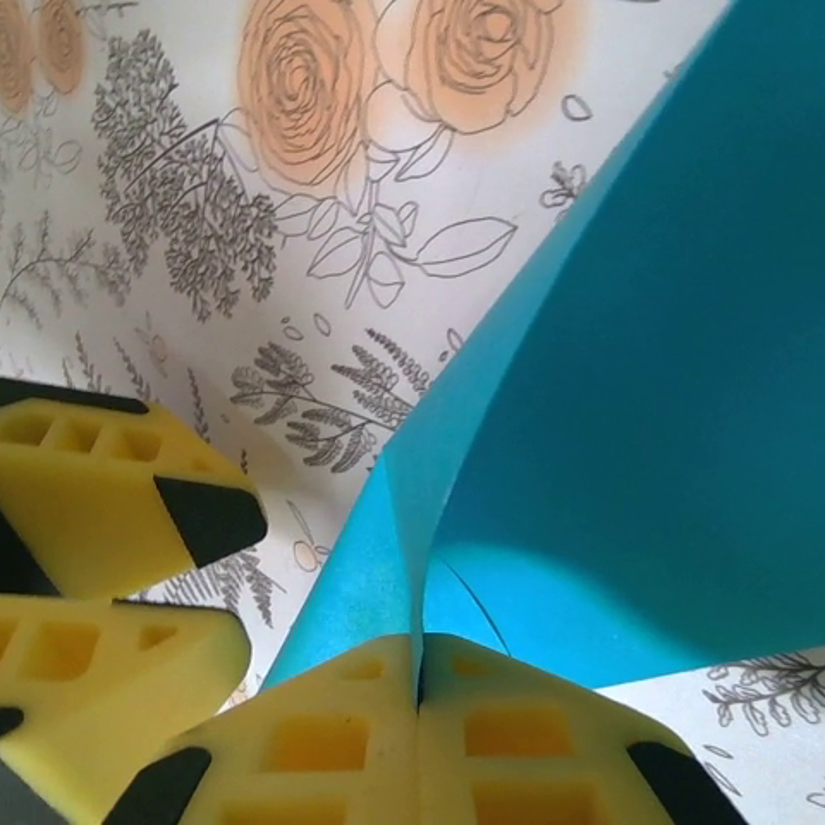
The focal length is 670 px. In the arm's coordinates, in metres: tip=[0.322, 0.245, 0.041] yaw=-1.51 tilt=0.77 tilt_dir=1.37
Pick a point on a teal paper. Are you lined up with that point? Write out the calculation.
Teal paper: at (676, 463)
Spot straight below the gripper: (490, 617)
Error right in the picture ≈ 0.025 m
Error up in the picture ≈ 0.031 m
Picture right, in the arm's axes = (cos(yaw), sin(yaw)) = (cos(-1.51), sin(-1.51)) = (0.061, -0.998)
Picture up, in the arm's axes = (-sin(yaw), cos(yaw)) = (0.998, 0.061)
Move = error right × picture right + error up × picture up = 0.025 × (0.061, -0.998) + 0.031 × (0.998, 0.061) = (0.032, -0.023) m
Target = tip + move = (0.322, 0.245) + (0.032, -0.023) = (0.354, 0.222) m
Length of the move = √(0.032² + (-0.023)²) = 0.039 m
Lined up (within 0.02 m)? 0.039 ≥ 0.02, so no
